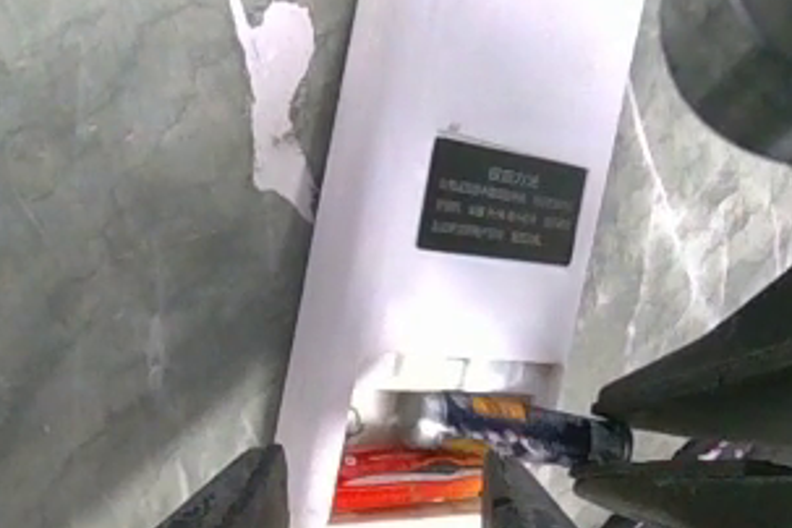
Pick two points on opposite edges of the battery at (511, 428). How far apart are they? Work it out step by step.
Physical size ≈ 4.0 cm
Opposite edges: (399, 414), (630, 443)
Size in the image = √((630 − 399)² + (443 − 414)²) = 233 px
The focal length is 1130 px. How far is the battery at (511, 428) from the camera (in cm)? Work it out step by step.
Distance from the camera = focal length × physical size ÷ size in the image = 1130 × 4.0 ÷ 233 = 19.4 cm
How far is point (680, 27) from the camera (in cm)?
5.5
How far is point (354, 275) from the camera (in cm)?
16.6
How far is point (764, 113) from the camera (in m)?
0.05
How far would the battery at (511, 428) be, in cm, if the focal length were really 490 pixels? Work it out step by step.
Distance from the camera = focal length × physical size ÷ size in the image = 490 × 4.0 ÷ 233 = 8.4 cm
